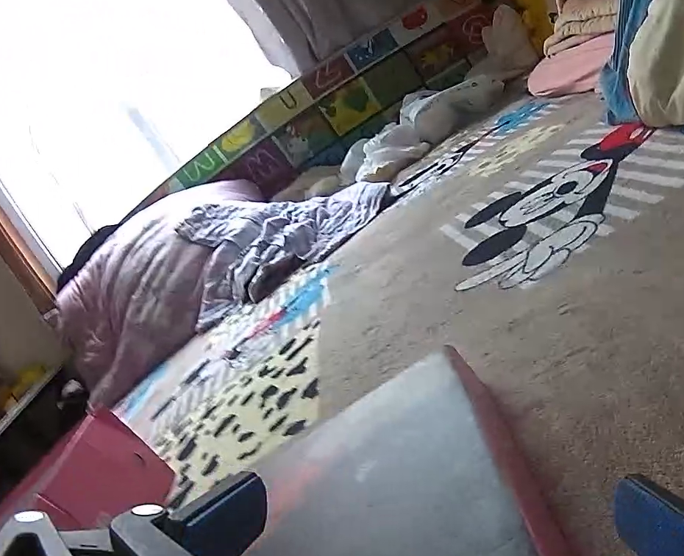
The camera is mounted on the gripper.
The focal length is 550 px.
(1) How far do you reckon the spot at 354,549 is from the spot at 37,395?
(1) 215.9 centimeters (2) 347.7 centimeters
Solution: (1) 215.9 centimeters
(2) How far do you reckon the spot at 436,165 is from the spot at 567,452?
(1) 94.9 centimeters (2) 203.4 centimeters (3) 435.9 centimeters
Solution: (1) 94.9 centimeters
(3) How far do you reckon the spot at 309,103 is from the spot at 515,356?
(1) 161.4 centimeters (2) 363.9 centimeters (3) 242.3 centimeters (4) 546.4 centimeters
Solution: (1) 161.4 centimeters
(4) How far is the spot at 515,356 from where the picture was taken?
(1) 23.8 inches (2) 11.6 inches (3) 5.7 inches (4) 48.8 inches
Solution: (2) 11.6 inches
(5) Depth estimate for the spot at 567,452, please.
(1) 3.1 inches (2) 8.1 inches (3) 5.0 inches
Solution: (2) 8.1 inches
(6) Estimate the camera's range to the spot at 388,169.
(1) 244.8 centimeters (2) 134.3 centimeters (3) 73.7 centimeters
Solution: (2) 134.3 centimeters
